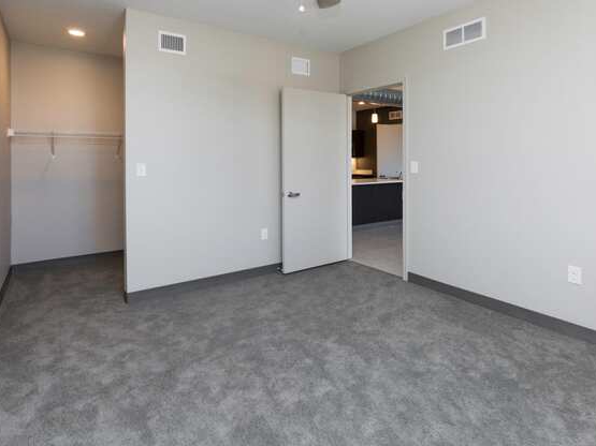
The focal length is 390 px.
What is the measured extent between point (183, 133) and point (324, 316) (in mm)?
2238

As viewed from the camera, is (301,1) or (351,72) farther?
(351,72)

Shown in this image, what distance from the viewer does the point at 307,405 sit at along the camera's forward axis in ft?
6.66

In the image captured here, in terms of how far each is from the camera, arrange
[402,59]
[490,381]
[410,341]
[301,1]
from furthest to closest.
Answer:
1. [402,59]
2. [301,1]
3. [410,341]
4. [490,381]

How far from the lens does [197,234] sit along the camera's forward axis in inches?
161

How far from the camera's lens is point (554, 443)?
5.57 ft

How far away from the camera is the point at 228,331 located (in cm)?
301

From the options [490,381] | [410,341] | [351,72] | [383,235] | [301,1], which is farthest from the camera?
[383,235]

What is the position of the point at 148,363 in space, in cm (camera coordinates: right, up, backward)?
(-94, -89, -251)

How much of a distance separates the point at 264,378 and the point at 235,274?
2160 millimetres

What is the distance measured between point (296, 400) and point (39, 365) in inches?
65.8

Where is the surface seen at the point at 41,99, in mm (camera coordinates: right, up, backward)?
(-3057, 1479, -4781)

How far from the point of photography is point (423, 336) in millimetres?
2877

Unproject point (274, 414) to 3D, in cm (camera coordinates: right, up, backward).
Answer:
(-12, -95, -196)

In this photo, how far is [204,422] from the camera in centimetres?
190

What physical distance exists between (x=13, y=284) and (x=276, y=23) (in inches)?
153

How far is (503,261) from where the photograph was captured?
330 cm

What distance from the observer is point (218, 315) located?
3349 mm

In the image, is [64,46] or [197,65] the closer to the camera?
[197,65]

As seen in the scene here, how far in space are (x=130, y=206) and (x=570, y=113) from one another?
3.66 meters

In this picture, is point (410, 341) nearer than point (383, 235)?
Yes

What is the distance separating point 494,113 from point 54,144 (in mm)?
4928

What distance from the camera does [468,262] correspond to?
11.8ft
